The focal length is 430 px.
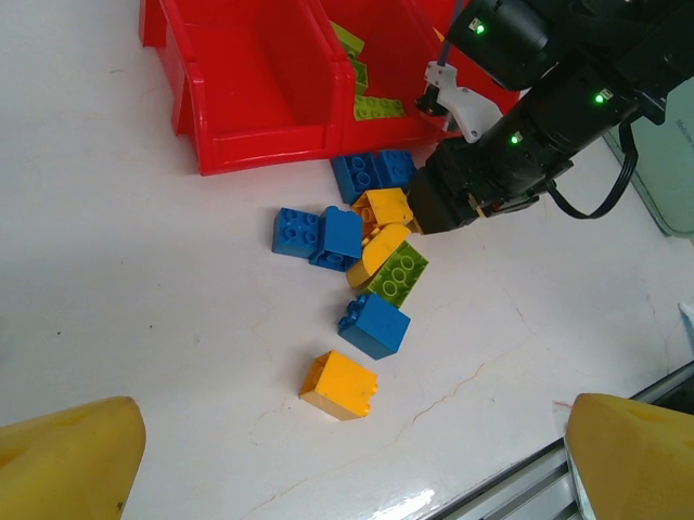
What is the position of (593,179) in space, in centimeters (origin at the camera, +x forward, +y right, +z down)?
(59.6, 34.7, -11.3)

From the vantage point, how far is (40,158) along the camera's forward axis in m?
0.286

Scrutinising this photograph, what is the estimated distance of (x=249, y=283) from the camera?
317 millimetres

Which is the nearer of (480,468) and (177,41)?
(177,41)

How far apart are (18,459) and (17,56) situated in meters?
0.351

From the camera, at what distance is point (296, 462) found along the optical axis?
11.19 inches

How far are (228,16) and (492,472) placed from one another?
1.510 ft

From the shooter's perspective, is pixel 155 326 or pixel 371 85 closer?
pixel 155 326

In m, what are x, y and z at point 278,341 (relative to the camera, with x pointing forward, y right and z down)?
(0.309, -0.050, 0.060)

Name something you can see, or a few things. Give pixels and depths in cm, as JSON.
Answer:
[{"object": "loose bricks", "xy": [374, 271], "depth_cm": 33.1}]

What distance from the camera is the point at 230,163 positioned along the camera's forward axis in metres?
0.308

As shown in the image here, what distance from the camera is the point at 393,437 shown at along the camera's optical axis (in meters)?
0.321

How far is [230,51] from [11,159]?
20.4cm

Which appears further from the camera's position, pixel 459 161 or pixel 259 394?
pixel 459 161

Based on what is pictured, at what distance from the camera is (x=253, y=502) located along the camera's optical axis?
264 millimetres

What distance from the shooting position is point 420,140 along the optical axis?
0.406m

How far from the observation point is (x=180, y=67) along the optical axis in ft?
0.928

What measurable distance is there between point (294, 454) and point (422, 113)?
0.299 metres
